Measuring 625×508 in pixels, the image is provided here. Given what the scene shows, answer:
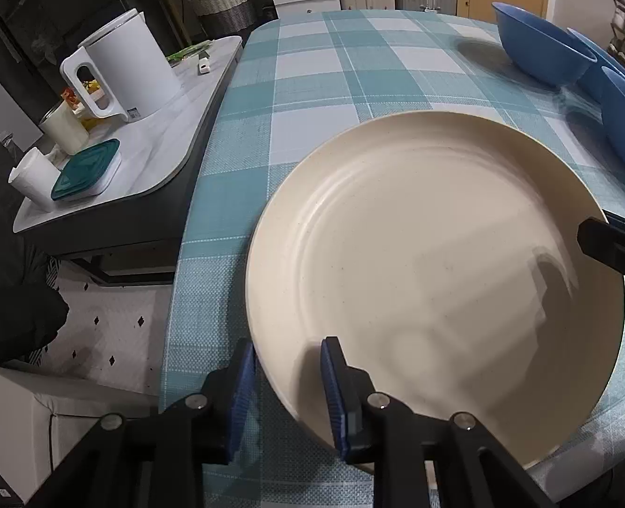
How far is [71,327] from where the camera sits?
66.3 centimetres

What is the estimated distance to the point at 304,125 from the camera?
230mm

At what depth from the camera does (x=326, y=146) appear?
160mm

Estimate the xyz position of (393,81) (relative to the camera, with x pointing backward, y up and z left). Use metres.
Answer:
(-0.253, 0.180, -0.087)

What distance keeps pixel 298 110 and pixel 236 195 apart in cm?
10.9

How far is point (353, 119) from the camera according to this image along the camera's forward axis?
0.23 m

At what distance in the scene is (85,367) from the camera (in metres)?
0.60

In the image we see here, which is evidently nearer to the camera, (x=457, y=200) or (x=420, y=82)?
(x=457, y=200)

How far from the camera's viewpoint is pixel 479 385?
106mm

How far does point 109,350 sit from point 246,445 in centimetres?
73.4

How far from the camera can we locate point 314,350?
4.87 inches

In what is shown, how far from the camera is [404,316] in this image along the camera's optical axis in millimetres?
131

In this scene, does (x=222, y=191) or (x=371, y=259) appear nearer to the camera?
(x=371, y=259)

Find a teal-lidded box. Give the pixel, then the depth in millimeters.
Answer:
(88, 171), 356 millimeters

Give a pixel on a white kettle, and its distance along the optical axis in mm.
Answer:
[128,67], 366 mm

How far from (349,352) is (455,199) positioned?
106 mm

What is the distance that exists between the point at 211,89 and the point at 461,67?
42.6cm

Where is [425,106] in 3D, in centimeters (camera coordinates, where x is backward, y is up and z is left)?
(-22.9, 13.7, -10.7)
